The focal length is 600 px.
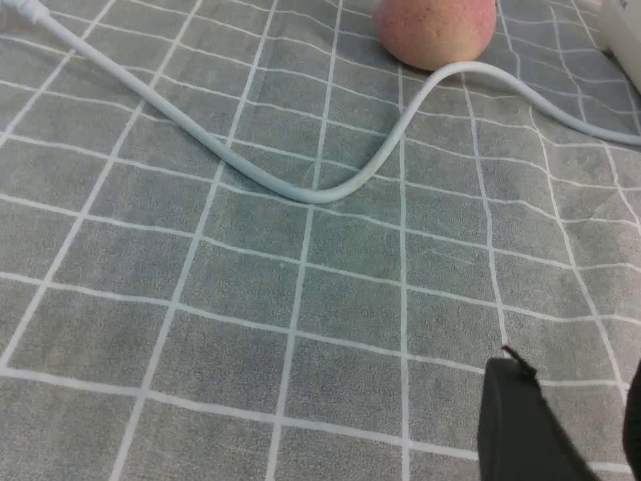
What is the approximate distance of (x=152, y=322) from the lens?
21.8 cm

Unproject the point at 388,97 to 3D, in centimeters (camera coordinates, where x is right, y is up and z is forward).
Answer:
(4.3, 9.0, 37.8)

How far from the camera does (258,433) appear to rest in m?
0.20

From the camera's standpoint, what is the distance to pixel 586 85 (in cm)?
47.0

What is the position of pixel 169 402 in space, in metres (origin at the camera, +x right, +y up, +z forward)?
(-0.049, -0.053, 0.198)

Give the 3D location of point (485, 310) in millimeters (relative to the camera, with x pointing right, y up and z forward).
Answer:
(74, -32, 266)

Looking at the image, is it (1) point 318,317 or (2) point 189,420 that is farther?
(1) point 318,317

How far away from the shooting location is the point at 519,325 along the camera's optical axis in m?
0.27

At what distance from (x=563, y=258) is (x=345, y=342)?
14.2cm

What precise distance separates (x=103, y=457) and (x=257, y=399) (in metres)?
0.05

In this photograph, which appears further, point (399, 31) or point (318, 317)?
point (399, 31)

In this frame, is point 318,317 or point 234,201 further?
point 234,201

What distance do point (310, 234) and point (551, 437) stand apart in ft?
0.64

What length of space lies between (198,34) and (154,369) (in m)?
0.24

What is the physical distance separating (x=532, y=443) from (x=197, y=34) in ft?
1.13

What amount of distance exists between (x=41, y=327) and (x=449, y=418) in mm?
146

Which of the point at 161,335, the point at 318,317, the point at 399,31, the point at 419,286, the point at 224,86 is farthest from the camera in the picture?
the point at 399,31

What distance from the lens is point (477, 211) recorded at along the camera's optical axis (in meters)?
0.32

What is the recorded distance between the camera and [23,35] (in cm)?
32.2

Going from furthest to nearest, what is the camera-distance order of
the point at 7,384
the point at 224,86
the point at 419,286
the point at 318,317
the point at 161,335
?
the point at 224,86 > the point at 419,286 > the point at 318,317 > the point at 161,335 > the point at 7,384

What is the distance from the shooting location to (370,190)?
12.07 inches

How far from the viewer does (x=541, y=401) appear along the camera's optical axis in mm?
91

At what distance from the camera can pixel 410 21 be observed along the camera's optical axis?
38.0cm
